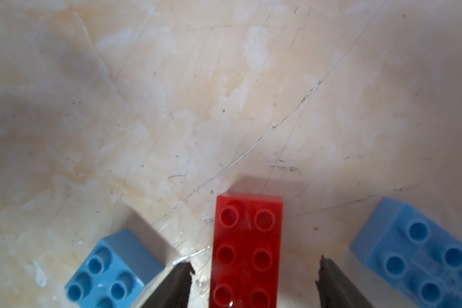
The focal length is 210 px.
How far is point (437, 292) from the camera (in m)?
0.087
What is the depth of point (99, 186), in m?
0.130
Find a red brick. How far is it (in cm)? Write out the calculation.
Location: (244, 273)
Opposite edges: (211, 269), (278, 274)
Span in the image = √((278 − 211)² + (274 − 269)²) = 67 px
Real span ≈ 3.1 cm
Distance from the camera = focal length × real span ÷ span in the image = 210 × 3.1 ÷ 67 = 9.7 cm
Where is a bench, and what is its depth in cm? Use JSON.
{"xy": [175, 85], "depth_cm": 12.8}
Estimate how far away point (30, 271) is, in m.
0.131
